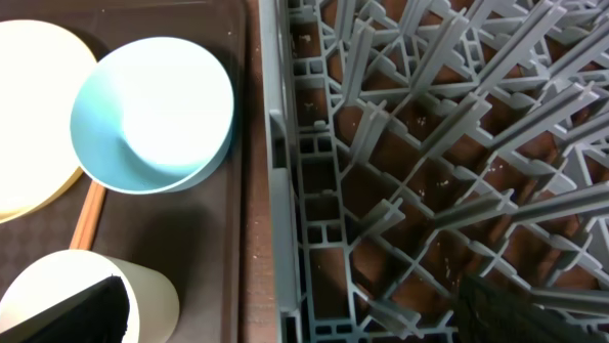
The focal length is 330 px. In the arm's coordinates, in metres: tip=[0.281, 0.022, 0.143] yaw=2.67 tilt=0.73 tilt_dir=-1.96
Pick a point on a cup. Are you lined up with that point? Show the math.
Cup: at (156, 298)
Going straight down, the gripper lands at: (293, 298)
Offset right in the picture ≈ -0.086 m
Offset up in the picture ≈ -0.003 m
Picture right, in the arm's axes = (cos(yaw), sin(yaw)) = (cos(2.67), sin(2.67)) = (-0.891, 0.454)
Picture up, in the arm's axes = (-sin(yaw), cos(yaw)) = (-0.454, -0.891)
Move = offset right × picture right + offset up × picture up = -0.086 × (-0.891, 0.454) + (-0.003) × (-0.454, -0.891) = (0.078, -0.036) m
Goal = tip + move = (0.281, 0.022) + (0.078, -0.036) = (0.359, -0.014) m
Length of the move = √(0.078² + (-0.036)²) = 0.086 m
Lined up (within 0.02 m)? 0.086 ≥ 0.02, so no
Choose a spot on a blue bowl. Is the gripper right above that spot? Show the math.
Blue bowl: at (156, 114)
Going straight down, the gripper lands at: (293, 298)
Offset right in the picture ≈ -0.120 m
Offset up in the picture ≈ 0.142 m
Picture right, in the arm's axes = (cos(yaw), sin(yaw)) = (cos(2.67), sin(2.67)) = (-0.891, 0.454)
Picture up, in the arm's axes = (-sin(yaw), cos(yaw)) = (-0.454, -0.891)
Move = offset right × picture right + offset up × picture up = -0.120 × (-0.891, 0.454) + 0.142 × (-0.454, -0.891) = (0.042, -0.181) m
Goal = tip + move = (0.281, 0.022) + (0.042, -0.181) = (0.323, -0.159) m
Length of the move = √(0.042² + (-0.181)²) = 0.186 m
Lined up (within 0.02 m)? 0.186 ≥ 0.02, so no
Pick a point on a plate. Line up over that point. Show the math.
Plate: at (11, 123)
Going straight down, the gripper lands at: (293, 298)
Offset right in the picture ≈ -0.253 m
Offset up in the picture ≈ 0.140 m
Picture right, in the arm's axes = (cos(yaw), sin(yaw)) = (cos(2.67), sin(2.67)) = (-0.891, 0.454)
Picture up, in the arm's axes = (-sin(yaw), cos(yaw)) = (-0.454, -0.891)
Move = offset right × picture right + offset up × picture up = -0.253 × (-0.891, 0.454) + 0.140 × (-0.454, -0.891) = (0.162, -0.240) m
Goal = tip + move = (0.281, 0.022) + (0.162, -0.240) = (0.443, -0.218) m
Length of the move = √(0.162² + (-0.240)²) = 0.290 m
Lined up before the move (within 0.02 m)? 0.290 ≥ 0.02, so no
